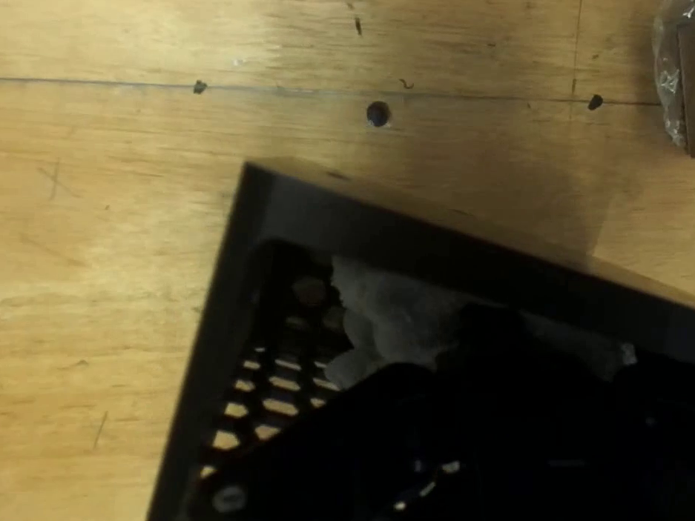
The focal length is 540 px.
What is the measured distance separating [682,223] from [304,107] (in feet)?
0.563

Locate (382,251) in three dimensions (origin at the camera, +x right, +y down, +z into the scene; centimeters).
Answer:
(0.6, -0.2, 9.8)

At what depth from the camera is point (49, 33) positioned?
0.691 feet

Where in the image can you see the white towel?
(394,319)

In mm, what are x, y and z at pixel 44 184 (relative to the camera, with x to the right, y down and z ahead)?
(-116, -29, 221)

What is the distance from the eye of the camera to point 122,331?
0.232 m

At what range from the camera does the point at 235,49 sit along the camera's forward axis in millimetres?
213

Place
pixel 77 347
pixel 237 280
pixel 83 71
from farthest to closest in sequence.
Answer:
pixel 77 347 > pixel 83 71 > pixel 237 280

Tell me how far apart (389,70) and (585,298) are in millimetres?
143

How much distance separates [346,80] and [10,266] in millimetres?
151

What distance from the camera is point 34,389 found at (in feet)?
0.774

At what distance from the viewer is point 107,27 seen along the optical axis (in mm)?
211

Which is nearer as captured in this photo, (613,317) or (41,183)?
(613,317)

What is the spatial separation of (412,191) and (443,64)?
5.2 centimetres

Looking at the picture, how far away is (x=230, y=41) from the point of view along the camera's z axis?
212mm

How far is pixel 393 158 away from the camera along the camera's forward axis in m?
0.222

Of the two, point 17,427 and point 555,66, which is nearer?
point 555,66

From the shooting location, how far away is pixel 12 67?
212mm
